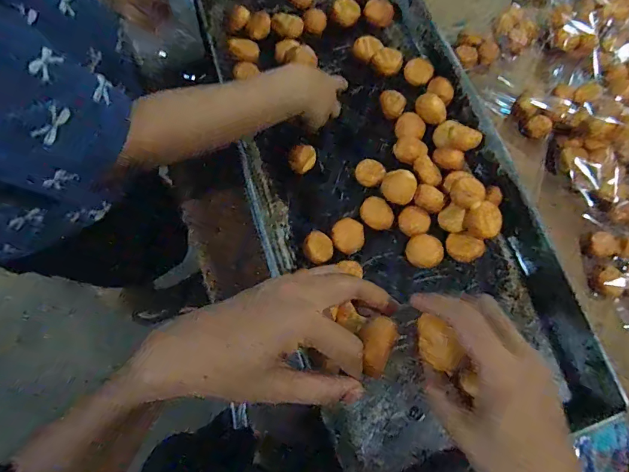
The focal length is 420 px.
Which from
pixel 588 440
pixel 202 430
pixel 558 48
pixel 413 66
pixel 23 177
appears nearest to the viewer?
pixel 202 430

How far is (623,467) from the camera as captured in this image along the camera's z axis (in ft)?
1.667

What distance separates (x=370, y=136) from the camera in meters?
0.674

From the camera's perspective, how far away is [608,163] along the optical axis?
2.404ft

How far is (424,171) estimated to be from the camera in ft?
2.031

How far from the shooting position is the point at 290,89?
56.2cm

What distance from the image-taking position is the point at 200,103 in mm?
503

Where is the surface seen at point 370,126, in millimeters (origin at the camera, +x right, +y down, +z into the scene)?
(93, -178, 679)

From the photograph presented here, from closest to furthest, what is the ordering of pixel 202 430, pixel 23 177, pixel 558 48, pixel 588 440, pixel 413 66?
pixel 202 430
pixel 588 440
pixel 23 177
pixel 413 66
pixel 558 48

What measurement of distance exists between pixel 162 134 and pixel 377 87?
0.363 m

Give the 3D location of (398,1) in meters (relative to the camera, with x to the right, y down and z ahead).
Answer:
(0.152, -0.420, 0.744)

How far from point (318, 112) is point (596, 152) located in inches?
21.19

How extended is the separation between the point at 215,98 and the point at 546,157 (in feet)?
2.073

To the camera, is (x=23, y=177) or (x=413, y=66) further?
(x=413, y=66)

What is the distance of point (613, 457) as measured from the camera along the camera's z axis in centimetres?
51.2

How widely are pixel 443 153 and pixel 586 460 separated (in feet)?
1.491

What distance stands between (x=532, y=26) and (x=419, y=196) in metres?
0.580

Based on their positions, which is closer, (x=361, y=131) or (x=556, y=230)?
(x=361, y=131)

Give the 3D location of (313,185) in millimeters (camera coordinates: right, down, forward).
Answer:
(0, -79, 660)

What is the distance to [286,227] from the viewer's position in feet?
2.039

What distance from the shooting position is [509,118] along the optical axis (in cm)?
82.4

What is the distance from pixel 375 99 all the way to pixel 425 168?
15.4 cm

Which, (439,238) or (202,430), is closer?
(202,430)
